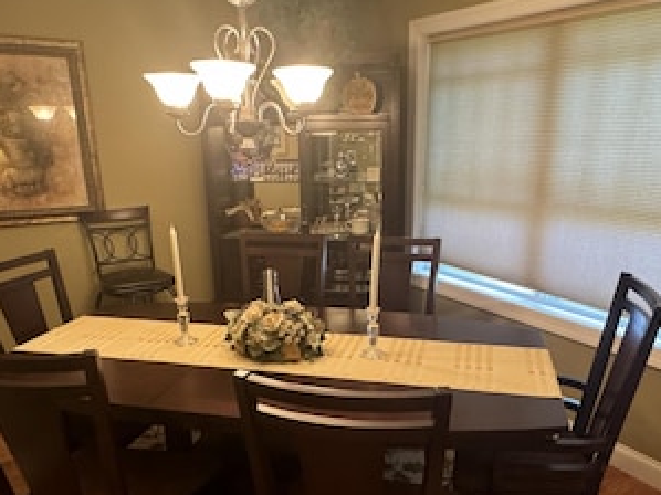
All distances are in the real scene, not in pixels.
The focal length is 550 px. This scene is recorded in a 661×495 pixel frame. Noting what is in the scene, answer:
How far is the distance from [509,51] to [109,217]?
99.4 inches

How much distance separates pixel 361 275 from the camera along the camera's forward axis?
9.45 ft

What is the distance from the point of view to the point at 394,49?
3.73 m

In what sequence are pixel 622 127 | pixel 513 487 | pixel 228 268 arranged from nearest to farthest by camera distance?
pixel 513 487 < pixel 622 127 < pixel 228 268

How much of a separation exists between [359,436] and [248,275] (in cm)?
168

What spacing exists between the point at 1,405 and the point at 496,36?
2.94 m

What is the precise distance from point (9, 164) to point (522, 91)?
2.86 meters

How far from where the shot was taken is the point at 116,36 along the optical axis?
3526mm

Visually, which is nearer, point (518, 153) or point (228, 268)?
point (518, 153)

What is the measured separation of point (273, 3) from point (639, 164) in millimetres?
2283

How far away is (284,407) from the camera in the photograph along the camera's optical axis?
1.13 meters

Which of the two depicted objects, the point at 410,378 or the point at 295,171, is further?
the point at 295,171

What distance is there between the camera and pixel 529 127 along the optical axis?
3063 millimetres

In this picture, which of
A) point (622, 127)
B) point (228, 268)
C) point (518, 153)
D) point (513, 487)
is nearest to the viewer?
point (513, 487)

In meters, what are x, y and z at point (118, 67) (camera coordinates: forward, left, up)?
(3.55, 1.26, 1.03)

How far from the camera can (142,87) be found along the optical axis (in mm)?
3631

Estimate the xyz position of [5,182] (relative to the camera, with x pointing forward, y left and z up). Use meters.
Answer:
(3.27, 1.82, 0.33)

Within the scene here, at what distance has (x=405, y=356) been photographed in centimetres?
191

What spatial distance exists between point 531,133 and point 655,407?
1.54m

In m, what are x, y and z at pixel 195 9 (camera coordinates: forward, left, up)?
(3.72, 0.82, 1.43)

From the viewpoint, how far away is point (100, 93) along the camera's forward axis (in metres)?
3.52

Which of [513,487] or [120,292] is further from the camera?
[120,292]

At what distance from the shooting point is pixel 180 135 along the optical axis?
3.79 m
